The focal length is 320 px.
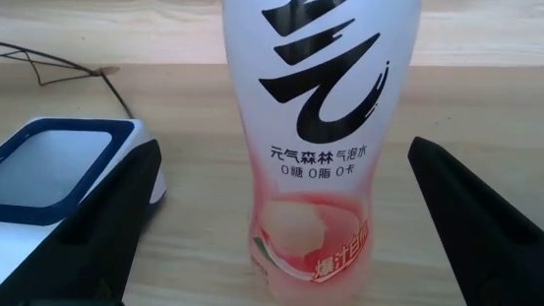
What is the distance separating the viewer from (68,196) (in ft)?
0.549

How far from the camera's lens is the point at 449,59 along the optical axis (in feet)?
1.385

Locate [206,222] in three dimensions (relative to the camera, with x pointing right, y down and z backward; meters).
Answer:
(-0.046, 0.049, -0.224)

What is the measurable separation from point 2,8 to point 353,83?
0.658 metres

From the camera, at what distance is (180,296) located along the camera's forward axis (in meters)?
0.178

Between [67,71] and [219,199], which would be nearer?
[219,199]

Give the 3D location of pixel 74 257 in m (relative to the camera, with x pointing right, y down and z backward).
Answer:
(-0.044, 0.023, -0.069)

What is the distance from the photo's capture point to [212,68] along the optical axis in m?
0.470

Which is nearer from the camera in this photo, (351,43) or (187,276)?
(351,43)

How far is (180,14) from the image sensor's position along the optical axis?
18.23 inches

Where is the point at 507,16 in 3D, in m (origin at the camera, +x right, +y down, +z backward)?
(0.276, -0.160, -0.384)

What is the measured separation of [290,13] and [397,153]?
227 mm

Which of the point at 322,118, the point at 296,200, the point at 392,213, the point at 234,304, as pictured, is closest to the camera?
the point at 322,118

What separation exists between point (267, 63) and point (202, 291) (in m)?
0.143

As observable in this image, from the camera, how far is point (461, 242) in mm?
89

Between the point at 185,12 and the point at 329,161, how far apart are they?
1.413 ft

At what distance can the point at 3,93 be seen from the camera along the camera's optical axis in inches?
17.72

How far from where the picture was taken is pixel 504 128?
0.303 m

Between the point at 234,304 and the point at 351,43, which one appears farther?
the point at 234,304

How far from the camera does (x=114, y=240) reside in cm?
8.1

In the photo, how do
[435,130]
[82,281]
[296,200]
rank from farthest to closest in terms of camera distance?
[435,130] → [296,200] → [82,281]

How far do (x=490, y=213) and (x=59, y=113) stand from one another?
0.438 metres

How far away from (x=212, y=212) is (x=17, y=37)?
1.819 feet
